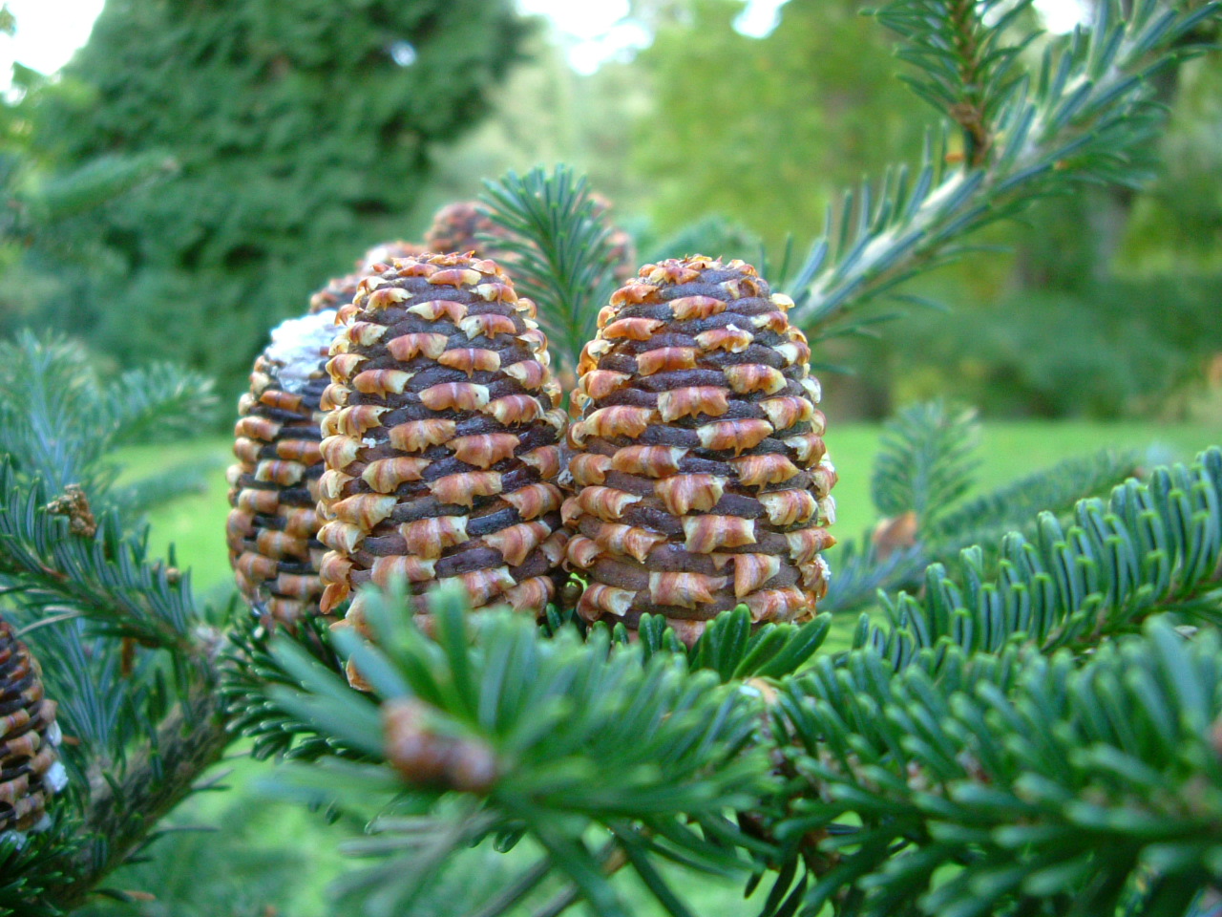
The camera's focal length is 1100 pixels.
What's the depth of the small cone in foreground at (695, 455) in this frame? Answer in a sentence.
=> In this image, the depth of the small cone in foreground at (695, 455) is roughly 7.5 inches.
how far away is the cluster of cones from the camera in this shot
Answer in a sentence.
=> As far as I can tell, the cluster of cones is 7.8 inches from the camera.
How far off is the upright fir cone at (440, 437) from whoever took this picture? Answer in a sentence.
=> Measured from the camera, the upright fir cone at (440, 437) is 7.4 inches away.
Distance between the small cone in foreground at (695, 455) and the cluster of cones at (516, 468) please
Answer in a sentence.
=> The straight-line distance between the small cone in foreground at (695, 455) and the cluster of cones at (516, 468) is 1.3 inches.
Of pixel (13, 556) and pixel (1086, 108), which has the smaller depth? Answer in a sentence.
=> Between pixel (13, 556) and pixel (1086, 108), the lens is nearest to pixel (13, 556).
